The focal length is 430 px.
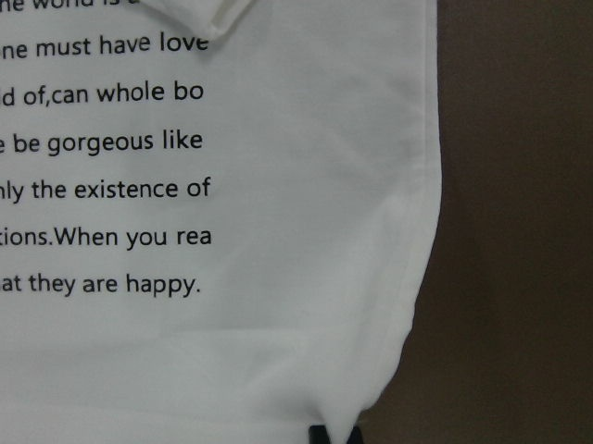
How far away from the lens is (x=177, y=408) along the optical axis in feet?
0.656

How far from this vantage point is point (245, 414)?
0.191 metres

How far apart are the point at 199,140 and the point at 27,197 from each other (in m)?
0.088

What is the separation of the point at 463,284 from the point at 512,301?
23mm

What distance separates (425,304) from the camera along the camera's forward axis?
0.638ft

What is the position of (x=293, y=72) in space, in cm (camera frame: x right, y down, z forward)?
(-0.2, -6.7, 19.3)

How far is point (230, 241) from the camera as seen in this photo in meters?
0.197

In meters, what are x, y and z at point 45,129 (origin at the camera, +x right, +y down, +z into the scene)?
(-0.119, -0.043, 0.201)

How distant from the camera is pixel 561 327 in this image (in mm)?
190

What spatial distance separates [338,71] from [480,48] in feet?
0.208

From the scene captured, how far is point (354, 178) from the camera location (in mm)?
193

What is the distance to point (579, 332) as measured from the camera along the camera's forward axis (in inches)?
7.47

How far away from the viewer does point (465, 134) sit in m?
0.191

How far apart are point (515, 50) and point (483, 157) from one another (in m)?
0.049

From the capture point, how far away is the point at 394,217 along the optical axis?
0.189 metres

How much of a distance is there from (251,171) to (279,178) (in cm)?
1.3

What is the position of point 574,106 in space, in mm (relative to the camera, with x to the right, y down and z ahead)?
(121, -50, 187)
